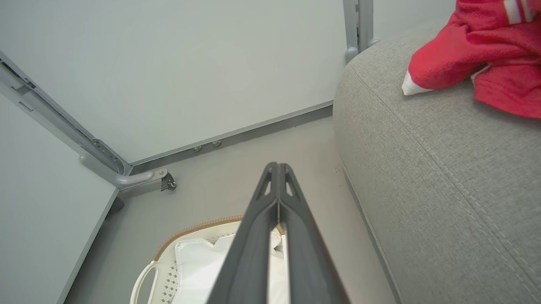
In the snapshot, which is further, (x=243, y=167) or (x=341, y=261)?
(x=243, y=167)

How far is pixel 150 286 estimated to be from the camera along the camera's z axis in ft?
1.808

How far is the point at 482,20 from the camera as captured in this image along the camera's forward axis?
0.613ft

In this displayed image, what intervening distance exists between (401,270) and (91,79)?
0.892 m

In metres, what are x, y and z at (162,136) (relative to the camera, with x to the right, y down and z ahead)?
(-0.409, -0.058, 0.793)

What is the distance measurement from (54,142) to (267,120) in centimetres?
67.8

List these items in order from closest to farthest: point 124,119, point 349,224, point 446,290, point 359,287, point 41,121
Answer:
point 446,290 < point 359,287 < point 349,224 < point 41,121 < point 124,119

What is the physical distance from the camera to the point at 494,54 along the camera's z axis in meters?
0.171

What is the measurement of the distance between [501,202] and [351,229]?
1.220 feet

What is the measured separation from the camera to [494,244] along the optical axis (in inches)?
5.62

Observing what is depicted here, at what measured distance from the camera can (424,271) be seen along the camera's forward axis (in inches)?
7.80

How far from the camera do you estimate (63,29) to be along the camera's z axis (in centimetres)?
52.5

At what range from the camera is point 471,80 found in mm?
209

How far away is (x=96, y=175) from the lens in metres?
0.713

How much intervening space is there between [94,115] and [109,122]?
5.0 centimetres

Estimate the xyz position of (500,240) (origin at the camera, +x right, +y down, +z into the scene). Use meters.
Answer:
(0.168, 0.065, 0.141)

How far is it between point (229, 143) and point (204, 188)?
22.5cm

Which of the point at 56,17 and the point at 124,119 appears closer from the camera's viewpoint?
the point at 56,17

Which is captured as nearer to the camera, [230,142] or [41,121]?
[41,121]

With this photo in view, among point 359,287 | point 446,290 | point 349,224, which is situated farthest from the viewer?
point 349,224

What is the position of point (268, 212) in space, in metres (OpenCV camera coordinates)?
(0.000, 0.022, 0.075)

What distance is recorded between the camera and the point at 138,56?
1.946 feet

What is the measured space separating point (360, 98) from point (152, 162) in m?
0.948
